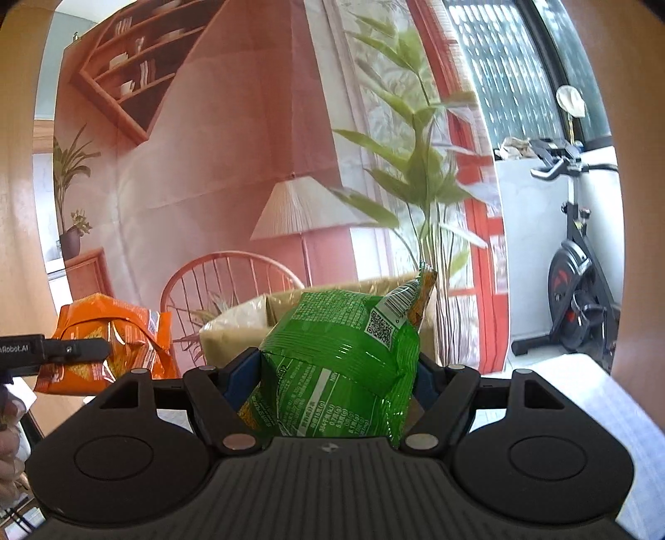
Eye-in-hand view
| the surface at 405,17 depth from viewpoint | 57.2 cm |
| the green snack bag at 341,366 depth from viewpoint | 10.9 cm |
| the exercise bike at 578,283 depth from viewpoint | 95.2 cm |
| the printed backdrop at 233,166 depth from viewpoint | 64.4 cm |
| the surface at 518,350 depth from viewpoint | 136.3 cm |
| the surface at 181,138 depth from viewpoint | 62.7 cm |
